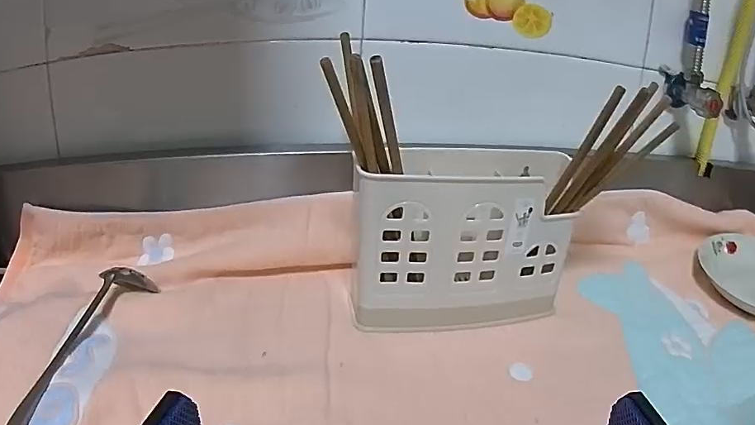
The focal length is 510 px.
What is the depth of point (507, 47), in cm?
49.3
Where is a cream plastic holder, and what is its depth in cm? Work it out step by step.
Location: (461, 243)
Edge pixels: (463, 327), (465, 149)
Apparent size = √((465 − 463)² + (327 − 149)²) = 178 px
Actual size ≈ 15.5 cm
Depth = focal length × actual size ÷ apparent size = 510 × 15.5 ÷ 178 = 44.4 cm
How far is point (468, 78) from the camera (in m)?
0.502
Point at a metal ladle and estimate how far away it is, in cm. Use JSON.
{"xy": [116, 276], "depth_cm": 40.7}
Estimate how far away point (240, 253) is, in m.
0.483
